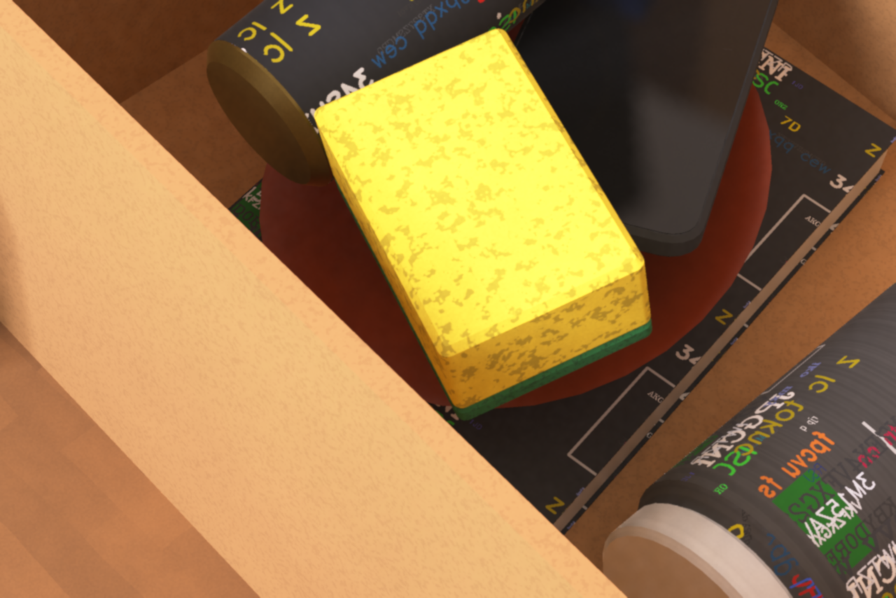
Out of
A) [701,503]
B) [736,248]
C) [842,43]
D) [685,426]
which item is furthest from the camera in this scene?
[842,43]

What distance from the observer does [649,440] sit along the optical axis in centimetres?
69.7

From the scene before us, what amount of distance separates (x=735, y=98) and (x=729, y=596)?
15.7 cm

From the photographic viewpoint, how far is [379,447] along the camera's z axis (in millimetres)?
521

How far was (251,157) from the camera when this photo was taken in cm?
74.7

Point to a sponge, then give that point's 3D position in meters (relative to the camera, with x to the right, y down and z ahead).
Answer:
(486, 223), at (0.010, -0.020, 0.563)

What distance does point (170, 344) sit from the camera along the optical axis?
593 mm

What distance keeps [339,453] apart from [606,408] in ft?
0.503

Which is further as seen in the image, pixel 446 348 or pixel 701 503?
pixel 701 503

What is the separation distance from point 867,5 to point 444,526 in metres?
0.321

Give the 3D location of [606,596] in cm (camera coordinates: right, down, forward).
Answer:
(3.5, 6.6, 48.0)

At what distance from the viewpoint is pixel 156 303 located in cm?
58.3

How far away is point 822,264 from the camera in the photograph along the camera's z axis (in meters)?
0.741

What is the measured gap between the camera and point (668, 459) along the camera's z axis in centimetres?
69.4

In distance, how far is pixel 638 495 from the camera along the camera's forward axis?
0.686 metres

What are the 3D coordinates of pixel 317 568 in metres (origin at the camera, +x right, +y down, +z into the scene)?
(-0.036, 0.075, 0.604)

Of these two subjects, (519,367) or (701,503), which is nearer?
(519,367)

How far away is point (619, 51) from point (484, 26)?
52mm
